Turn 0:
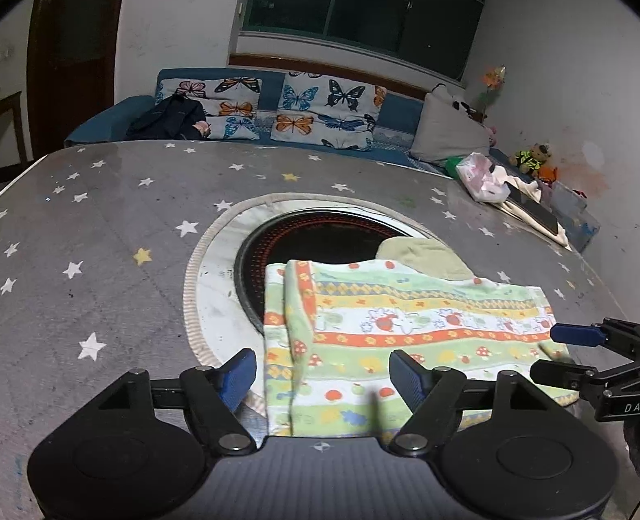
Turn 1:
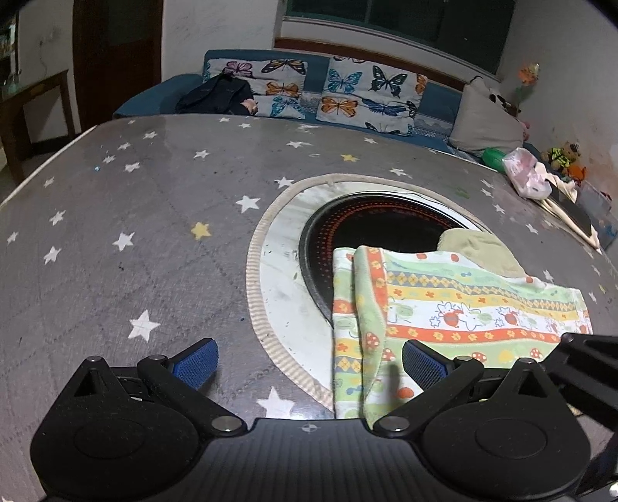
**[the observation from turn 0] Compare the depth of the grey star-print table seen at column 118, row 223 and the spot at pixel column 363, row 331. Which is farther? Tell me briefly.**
the grey star-print table seen at column 118, row 223

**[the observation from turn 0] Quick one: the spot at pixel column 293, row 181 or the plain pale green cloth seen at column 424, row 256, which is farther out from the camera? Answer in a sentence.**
That would be the spot at pixel column 293, row 181.

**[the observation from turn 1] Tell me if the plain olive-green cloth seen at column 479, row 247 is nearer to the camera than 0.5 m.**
yes

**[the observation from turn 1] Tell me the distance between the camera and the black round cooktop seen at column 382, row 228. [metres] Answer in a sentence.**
It's roughly 0.295 m from the lens.

